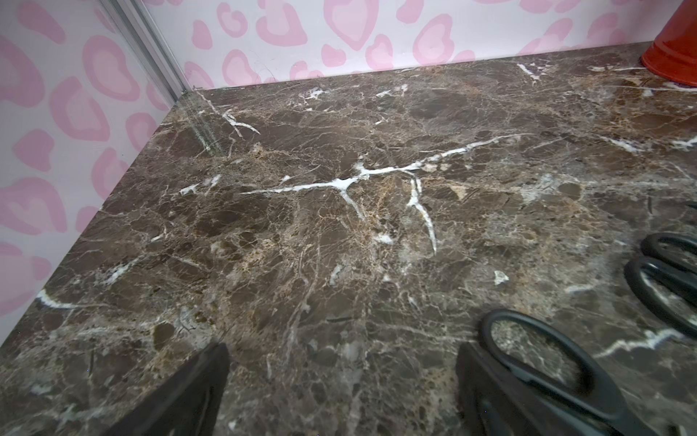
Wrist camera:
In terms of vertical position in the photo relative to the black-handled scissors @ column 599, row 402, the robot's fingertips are further up.
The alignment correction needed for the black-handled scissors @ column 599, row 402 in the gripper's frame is 128 mm right and 43 mm down.
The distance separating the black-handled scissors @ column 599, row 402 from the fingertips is 135 mm.
